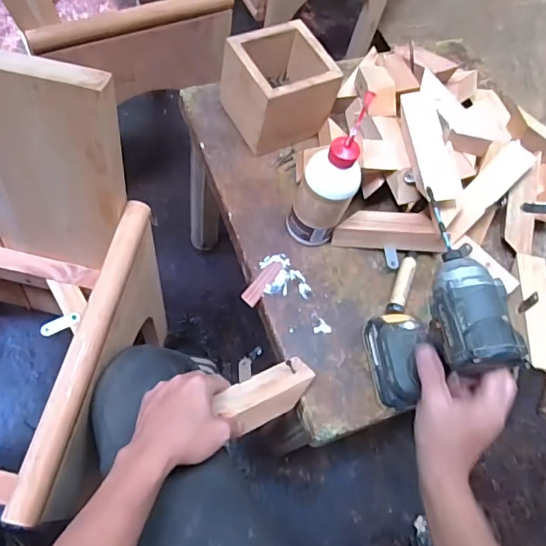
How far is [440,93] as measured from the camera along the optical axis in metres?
0.74

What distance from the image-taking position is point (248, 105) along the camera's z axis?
2.366ft

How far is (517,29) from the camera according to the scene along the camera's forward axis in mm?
1312

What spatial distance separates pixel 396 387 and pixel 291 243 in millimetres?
248

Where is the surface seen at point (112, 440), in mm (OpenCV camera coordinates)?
(-183, 188, 553)

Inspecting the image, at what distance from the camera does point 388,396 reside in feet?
2.02

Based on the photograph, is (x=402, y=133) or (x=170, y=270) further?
(x=170, y=270)

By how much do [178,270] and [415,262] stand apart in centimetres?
72.2

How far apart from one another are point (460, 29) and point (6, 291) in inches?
56.57

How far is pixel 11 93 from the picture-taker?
48.5 cm

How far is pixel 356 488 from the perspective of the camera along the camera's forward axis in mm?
1108

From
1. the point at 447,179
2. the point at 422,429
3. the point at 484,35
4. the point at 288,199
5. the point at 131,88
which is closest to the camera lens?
the point at 422,429

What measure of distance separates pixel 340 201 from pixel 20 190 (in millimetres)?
427

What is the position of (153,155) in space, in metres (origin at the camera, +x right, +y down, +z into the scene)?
(-0.347, -0.344, 1.342)

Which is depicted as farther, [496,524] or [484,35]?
[484,35]

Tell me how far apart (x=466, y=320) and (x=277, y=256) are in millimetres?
309

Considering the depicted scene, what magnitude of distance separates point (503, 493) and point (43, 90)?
1.23 metres

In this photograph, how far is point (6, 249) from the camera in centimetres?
74.3

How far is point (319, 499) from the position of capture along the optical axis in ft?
3.57

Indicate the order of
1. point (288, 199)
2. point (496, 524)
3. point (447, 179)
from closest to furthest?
1. point (447, 179)
2. point (288, 199)
3. point (496, 524)

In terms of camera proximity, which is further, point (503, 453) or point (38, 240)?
point (503, 453)

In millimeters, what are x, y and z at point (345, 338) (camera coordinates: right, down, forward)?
(98, 87, 670)

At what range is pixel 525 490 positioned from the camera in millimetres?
1172
